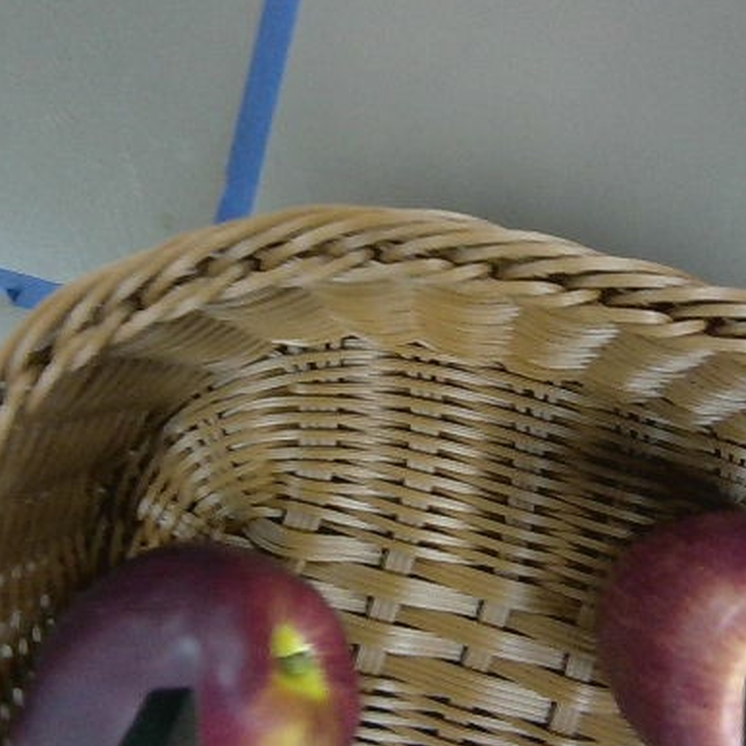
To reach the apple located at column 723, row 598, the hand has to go right.
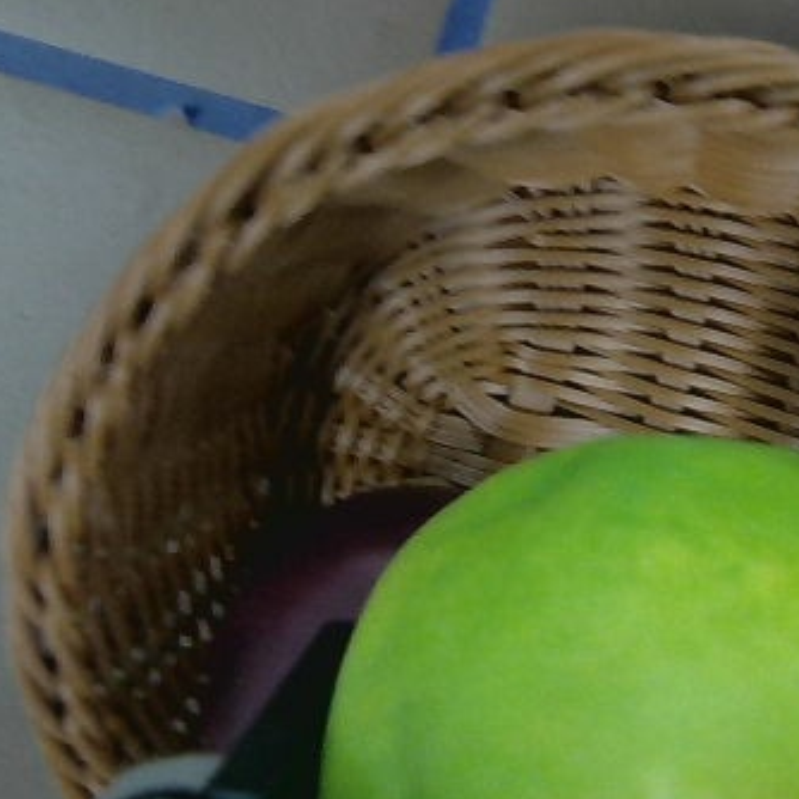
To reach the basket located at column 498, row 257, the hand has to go left.
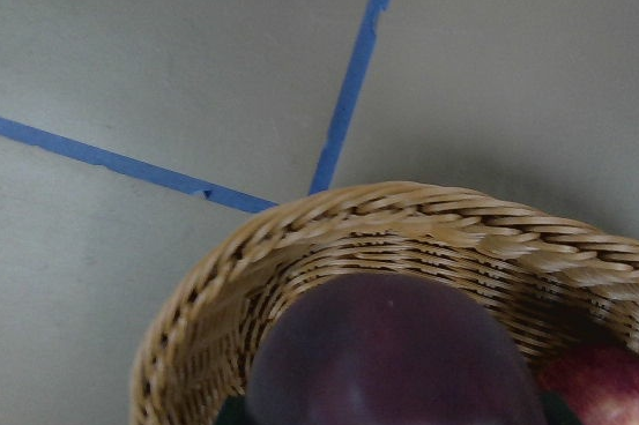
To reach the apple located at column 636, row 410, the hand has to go right.
